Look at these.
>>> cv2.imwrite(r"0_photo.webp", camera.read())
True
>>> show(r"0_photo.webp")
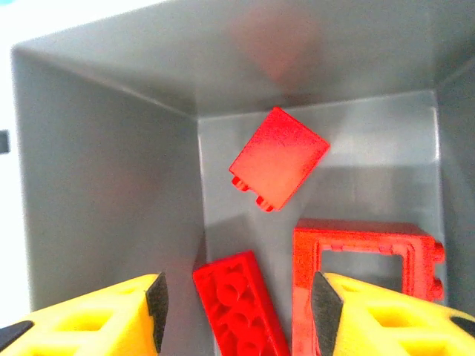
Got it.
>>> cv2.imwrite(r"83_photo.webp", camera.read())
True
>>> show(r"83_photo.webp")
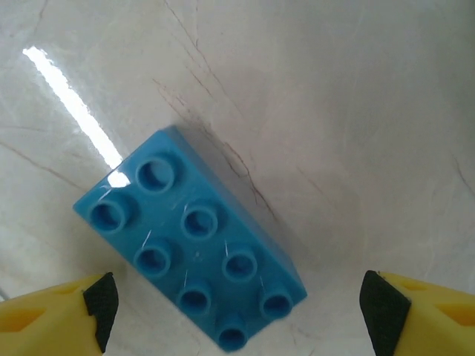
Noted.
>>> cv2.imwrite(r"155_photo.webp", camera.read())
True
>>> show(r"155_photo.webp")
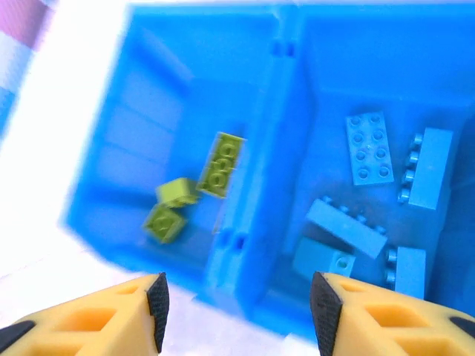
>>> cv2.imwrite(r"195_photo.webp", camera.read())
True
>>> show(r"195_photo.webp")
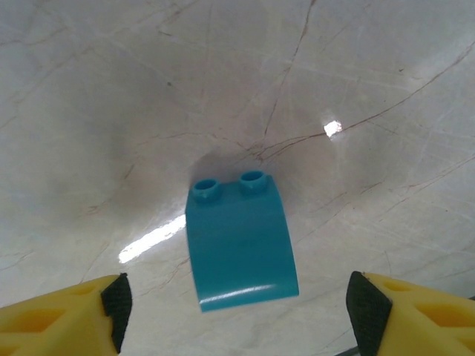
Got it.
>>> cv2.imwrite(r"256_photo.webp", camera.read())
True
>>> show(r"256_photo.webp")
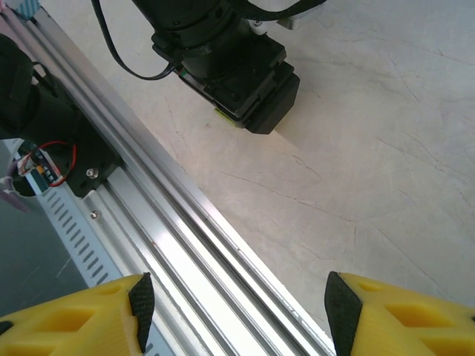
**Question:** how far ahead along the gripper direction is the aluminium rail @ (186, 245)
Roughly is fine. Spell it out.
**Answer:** seven inches

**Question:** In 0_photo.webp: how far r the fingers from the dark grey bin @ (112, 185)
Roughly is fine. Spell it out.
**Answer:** two inches

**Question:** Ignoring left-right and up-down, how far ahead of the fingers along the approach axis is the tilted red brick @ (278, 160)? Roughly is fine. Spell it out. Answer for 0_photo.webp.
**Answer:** two inches

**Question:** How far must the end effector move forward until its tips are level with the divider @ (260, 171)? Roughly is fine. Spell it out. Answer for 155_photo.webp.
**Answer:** four inches

